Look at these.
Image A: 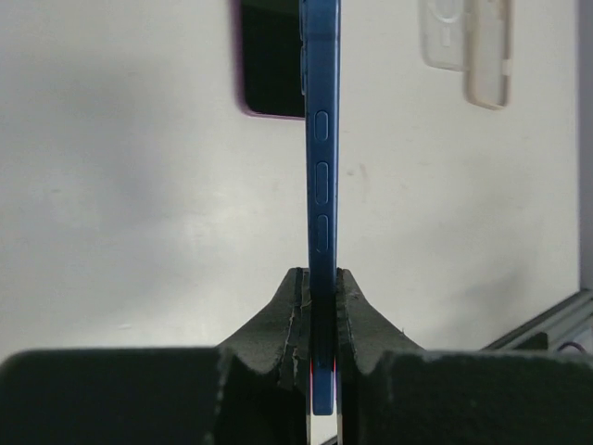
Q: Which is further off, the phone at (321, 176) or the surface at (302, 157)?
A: The surface at (302, 157).
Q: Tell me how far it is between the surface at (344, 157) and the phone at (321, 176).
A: 25.2 cm.
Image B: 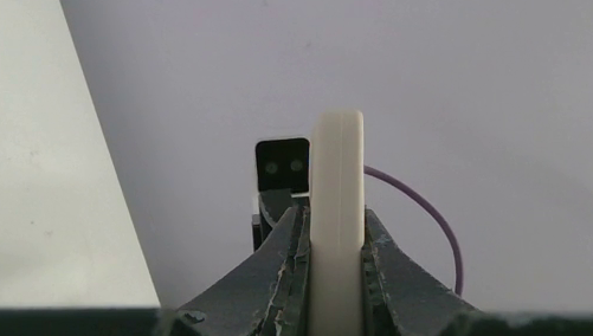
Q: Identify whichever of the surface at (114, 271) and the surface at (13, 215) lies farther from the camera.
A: The surface at (114, 271).
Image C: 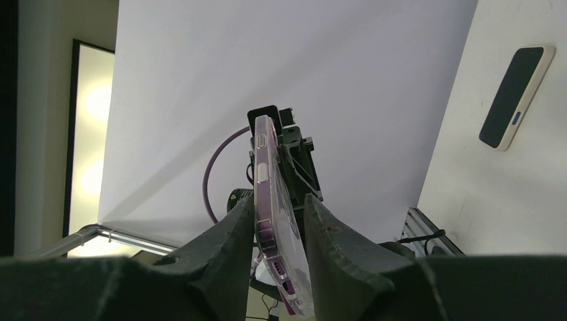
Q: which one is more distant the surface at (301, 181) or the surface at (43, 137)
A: The surface at (43, 137).
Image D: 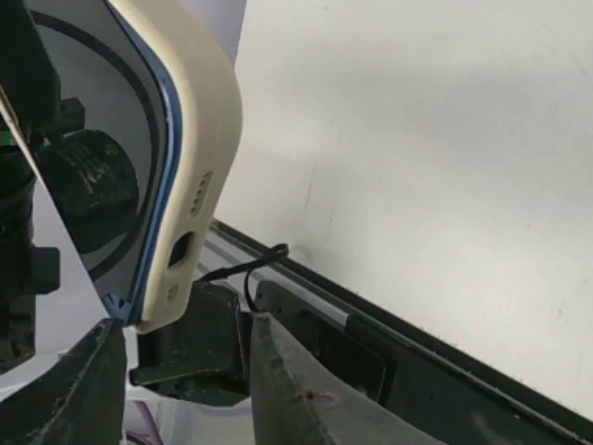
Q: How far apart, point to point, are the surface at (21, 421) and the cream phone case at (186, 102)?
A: 6.0 cm.
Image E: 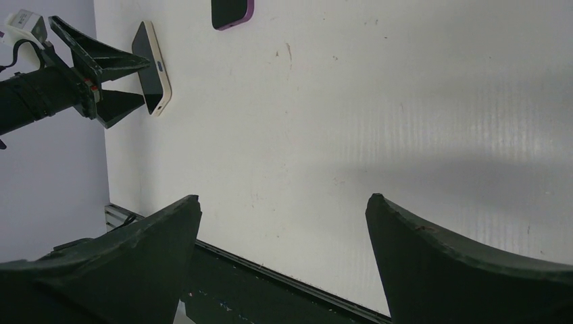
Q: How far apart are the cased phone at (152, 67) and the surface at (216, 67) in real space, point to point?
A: 16.6 cm.
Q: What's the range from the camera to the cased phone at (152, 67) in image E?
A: 46.5 cm.
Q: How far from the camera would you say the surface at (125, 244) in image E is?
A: 8.2 cm.
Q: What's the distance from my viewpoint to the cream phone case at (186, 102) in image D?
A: 11.6 cm.
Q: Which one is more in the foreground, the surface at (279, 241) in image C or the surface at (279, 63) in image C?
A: The surface at (279, 241) in image C.
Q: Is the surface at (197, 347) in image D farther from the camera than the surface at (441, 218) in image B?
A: No.
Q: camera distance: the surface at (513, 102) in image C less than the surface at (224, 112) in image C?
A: Yes.
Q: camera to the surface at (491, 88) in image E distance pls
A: 17.4 cm.
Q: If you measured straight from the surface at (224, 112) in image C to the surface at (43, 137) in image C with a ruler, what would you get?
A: 161.8 cm.
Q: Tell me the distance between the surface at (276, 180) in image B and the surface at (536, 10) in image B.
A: 59.7 cm.
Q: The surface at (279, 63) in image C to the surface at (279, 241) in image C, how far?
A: 71.5 cm.
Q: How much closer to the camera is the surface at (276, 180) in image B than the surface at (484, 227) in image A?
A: 8.6 cm.
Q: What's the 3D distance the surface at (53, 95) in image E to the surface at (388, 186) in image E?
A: 42.5 cm.
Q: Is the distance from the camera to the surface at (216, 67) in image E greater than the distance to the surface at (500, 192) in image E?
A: Yes.
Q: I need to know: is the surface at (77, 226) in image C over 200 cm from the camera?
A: Yes.
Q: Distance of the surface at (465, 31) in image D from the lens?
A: 44.6 cm.
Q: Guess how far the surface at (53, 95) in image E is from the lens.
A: 37.6 cm.
